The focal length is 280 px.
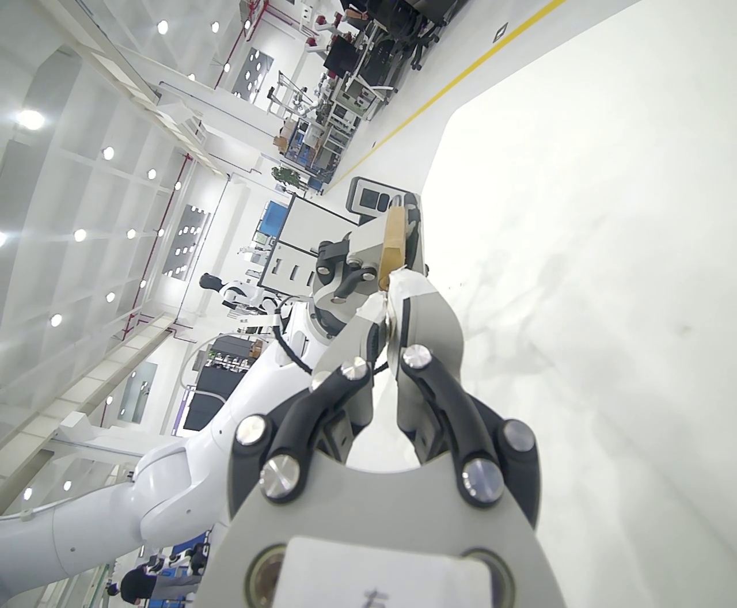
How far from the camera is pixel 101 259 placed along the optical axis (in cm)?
393.9

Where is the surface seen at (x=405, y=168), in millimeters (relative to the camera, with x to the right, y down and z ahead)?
(267, -1171, 2640)

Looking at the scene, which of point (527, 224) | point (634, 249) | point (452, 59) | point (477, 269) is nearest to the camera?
point (634, 249)

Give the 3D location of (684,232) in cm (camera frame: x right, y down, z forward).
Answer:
(21.2, -4.0, 18.1)

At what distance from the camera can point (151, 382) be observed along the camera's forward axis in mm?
4777

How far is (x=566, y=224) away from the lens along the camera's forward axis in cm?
26.6

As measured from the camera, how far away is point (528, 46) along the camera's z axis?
1.551m

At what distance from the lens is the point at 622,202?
0.225m

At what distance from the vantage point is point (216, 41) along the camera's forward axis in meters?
4.518

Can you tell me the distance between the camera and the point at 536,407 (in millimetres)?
237

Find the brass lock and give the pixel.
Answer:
(394, 243)

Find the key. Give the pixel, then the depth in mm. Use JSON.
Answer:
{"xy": [391, 321], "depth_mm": 117}

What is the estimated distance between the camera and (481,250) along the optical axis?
1.194ft

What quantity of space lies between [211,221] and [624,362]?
6400 millimetres

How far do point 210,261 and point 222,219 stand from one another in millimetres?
877

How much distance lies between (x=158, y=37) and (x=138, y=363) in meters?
5.126

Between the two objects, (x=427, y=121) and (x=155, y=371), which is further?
(x=155, y=371)

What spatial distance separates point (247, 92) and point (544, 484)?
696.1cm

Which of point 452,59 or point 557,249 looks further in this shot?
point 452,59
